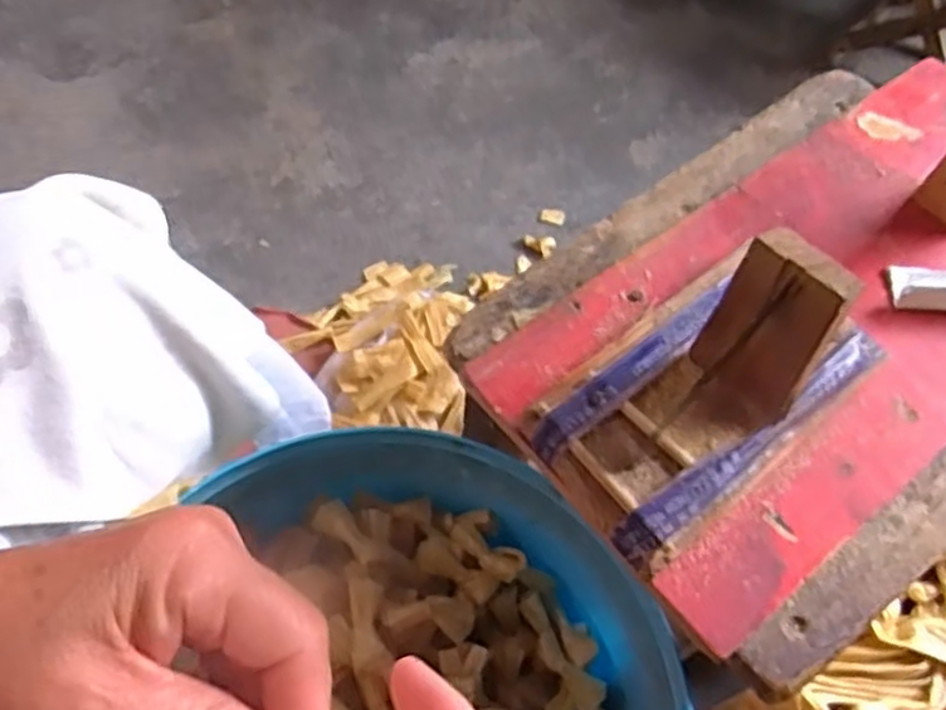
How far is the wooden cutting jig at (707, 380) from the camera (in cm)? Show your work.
Opposite edges: (579, 510), (839, 263)
True span ≈ 15.0 cm
Span in pixels = √((839 - 579)² + (510 - 263)²) = 359 px
Focal length ≈ 840 px
Distance from the camera = focal length × true span / span in pixels = 840 × 15.0 / 359 = 35.1 cm
